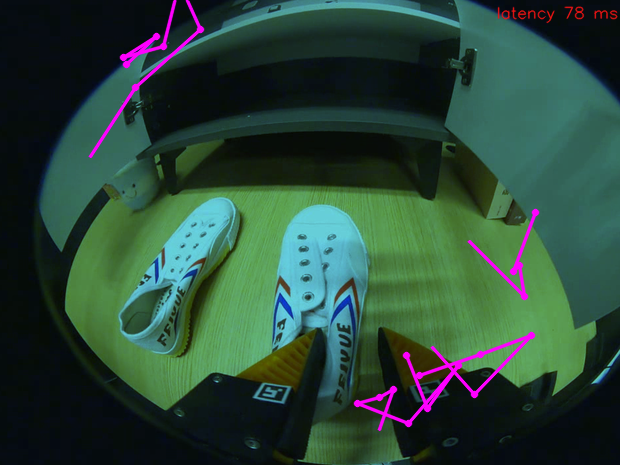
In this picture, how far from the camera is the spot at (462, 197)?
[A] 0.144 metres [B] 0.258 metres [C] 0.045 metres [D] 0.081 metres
B
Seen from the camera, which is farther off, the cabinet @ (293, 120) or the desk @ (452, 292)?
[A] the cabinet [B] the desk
A
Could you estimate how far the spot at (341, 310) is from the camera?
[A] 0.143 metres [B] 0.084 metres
A
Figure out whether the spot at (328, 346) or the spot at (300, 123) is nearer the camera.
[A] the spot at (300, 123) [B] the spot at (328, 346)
B
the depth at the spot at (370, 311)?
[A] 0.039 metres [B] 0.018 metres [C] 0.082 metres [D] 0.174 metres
D
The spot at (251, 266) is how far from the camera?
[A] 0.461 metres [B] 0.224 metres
B
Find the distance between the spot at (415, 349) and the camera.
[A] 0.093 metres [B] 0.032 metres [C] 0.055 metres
A
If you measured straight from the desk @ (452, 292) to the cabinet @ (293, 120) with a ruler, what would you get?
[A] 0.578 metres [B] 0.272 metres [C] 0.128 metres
B
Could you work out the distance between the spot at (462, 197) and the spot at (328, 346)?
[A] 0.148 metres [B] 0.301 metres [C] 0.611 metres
B
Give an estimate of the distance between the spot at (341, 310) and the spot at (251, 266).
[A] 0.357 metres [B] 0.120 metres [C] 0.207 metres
B
